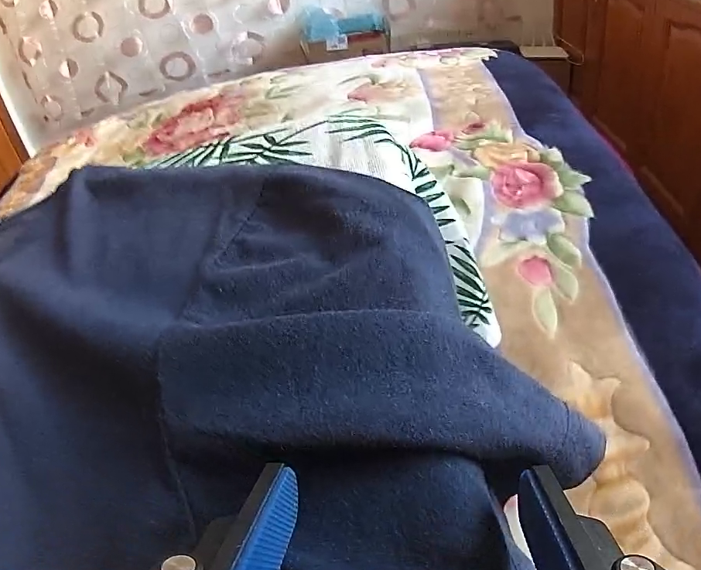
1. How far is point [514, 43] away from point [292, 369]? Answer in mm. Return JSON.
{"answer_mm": 1929}
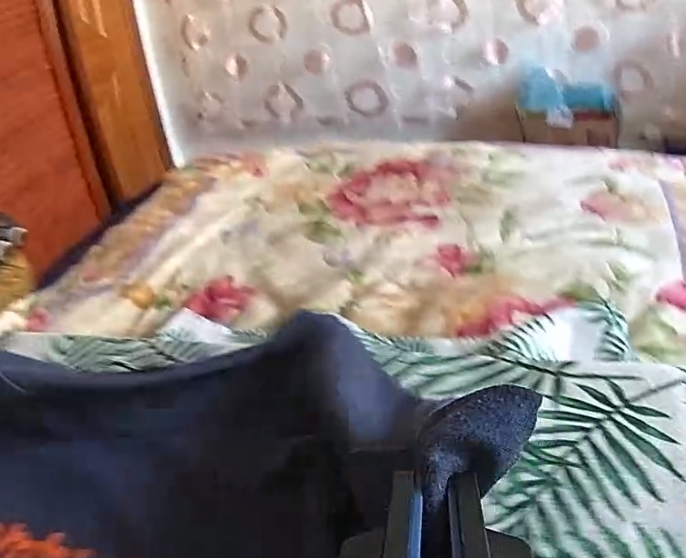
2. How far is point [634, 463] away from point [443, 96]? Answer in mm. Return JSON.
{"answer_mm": 1756}
